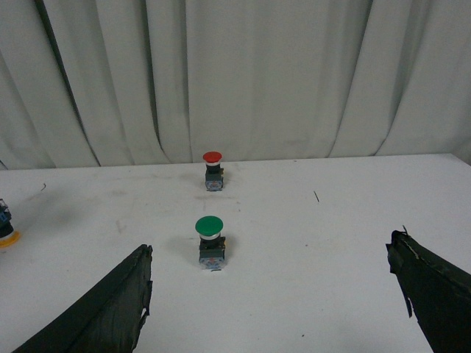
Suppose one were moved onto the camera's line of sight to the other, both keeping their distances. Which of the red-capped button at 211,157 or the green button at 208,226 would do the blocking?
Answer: the green button
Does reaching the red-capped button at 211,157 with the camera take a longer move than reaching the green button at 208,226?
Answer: yes
